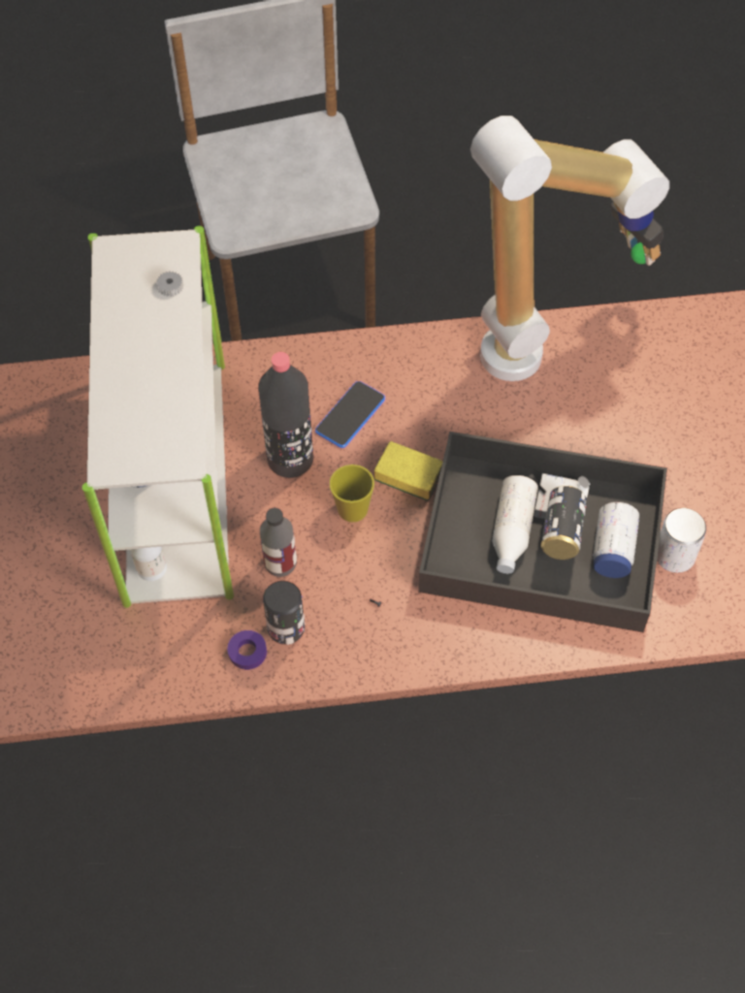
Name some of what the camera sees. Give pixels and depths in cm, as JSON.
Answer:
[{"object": "jar", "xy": [615, 539], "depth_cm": 250.0}]

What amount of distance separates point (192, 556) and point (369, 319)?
61.61 inches

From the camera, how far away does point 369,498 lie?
100.25 inches

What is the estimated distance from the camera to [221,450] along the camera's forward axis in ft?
8.79

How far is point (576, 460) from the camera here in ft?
8.54

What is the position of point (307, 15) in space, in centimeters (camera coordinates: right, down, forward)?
(-16.2, -118.9, 352.3)

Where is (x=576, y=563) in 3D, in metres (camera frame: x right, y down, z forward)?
(0.366, 0.121, 2.556)

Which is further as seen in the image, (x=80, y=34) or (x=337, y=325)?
(x=80, y=34)

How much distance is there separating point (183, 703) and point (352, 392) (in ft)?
2.29

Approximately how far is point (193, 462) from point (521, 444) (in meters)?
0.68

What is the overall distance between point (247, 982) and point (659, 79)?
118.97 inches

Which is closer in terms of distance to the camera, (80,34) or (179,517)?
(179,517)

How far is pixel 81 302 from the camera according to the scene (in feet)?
13.38

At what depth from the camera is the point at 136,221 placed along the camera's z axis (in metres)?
4.24

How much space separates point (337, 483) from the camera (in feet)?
8.45

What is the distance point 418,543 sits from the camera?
2.58 meters

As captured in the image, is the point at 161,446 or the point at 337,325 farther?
the point at 337,325

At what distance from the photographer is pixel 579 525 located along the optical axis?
2.50 metres
